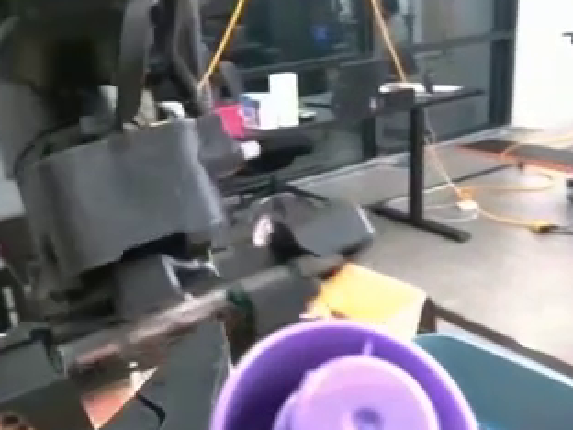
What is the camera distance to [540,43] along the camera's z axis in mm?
5241

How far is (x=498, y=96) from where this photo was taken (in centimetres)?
547.1

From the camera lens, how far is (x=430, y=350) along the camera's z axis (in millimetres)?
631

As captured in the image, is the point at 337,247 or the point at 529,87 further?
the point at 529,87

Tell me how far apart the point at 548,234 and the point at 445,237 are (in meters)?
0.551

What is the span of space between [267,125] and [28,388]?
8.223 feet

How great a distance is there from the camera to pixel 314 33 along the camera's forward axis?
4136 millimetres

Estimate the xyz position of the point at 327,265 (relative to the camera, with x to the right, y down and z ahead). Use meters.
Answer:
(0.015, 0.019, 0.231)

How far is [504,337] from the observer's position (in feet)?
8.331

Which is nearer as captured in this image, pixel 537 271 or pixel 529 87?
pixel 537 271

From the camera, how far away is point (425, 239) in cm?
362.1

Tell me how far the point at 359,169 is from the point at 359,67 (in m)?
1.629

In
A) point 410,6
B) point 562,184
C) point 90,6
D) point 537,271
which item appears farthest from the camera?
point 410,6

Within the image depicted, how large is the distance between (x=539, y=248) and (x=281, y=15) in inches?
83.28

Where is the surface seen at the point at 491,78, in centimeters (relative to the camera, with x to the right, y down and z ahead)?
(171.5, -116.0, 539.4)

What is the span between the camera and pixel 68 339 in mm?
203

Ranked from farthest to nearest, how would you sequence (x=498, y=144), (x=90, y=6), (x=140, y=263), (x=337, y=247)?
(x=498, y=144) > (x=337, y=247) > (x=140, y=263) > (x=90, y=6)

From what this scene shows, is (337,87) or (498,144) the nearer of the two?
(337,87)

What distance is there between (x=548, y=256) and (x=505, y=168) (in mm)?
1635

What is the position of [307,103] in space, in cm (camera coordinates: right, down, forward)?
(9.7, -58.1, 319.9)

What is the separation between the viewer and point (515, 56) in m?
5.346

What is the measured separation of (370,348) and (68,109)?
0.176 metres

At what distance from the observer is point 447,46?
4.966 meters
